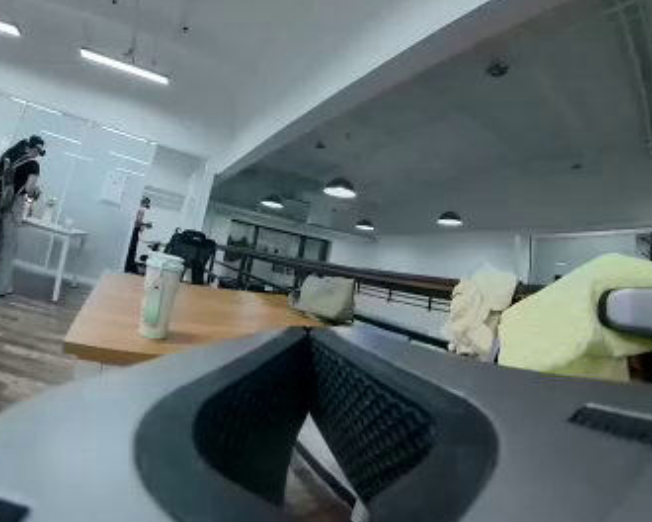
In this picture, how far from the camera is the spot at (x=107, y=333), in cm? 59.1 cm
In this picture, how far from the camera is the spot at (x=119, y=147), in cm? 363.8 cm
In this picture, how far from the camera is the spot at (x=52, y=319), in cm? 210.0 cm
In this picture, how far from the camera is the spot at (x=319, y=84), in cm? 207.4 cm
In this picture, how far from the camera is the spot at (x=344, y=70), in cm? 177.8 cm
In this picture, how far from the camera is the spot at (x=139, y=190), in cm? 393.4 cm
